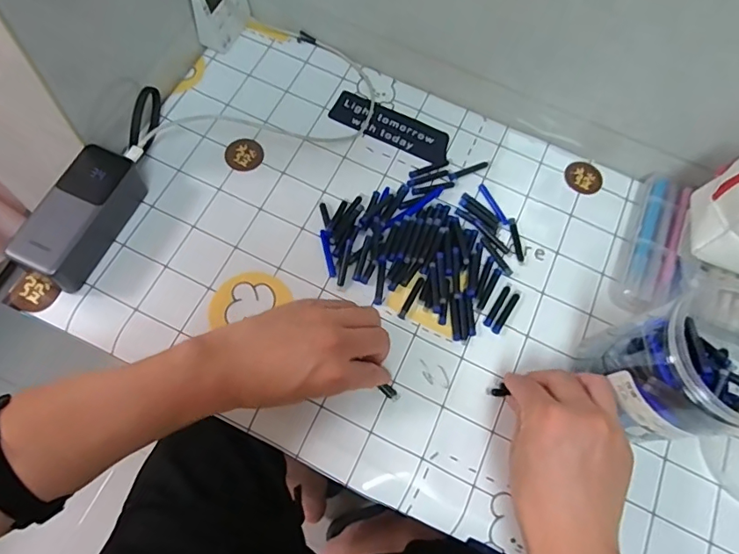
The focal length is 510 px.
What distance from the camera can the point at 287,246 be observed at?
496 mm

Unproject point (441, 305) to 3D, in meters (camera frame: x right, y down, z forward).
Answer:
(0.067, 0.027, 0.489)

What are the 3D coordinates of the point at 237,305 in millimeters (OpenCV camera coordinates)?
(-124, 27, 466)

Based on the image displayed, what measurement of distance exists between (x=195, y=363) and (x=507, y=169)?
392 mm

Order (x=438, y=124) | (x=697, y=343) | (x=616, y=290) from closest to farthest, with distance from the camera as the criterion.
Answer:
(x=697, y=343)
(x=616, y=290)
(x=438, y=124)

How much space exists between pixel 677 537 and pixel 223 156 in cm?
54.5

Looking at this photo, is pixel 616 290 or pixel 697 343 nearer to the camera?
pixel 697 343

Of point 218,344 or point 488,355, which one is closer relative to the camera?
point 218,344

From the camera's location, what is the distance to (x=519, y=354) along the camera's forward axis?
0.49 metres

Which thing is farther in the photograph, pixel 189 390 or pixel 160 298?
pixel 160 298

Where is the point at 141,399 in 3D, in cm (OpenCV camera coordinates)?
(-15.7, 8.4, 33.6)

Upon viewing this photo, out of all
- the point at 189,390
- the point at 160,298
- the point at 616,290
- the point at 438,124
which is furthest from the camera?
the point at 438,124

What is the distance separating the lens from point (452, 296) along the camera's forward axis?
49.4 cm

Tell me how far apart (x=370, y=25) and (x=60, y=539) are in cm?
112.5

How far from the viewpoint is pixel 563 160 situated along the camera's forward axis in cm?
57.8

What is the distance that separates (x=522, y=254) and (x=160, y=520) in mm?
491

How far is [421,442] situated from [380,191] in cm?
25.1

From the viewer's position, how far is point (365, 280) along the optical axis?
0.49 m

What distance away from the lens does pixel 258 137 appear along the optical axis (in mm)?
544

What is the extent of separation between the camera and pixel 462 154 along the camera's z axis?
56.7 centimetres

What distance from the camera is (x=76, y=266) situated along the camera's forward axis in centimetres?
42.9

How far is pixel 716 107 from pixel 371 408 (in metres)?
0.42

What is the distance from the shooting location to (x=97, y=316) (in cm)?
45.4
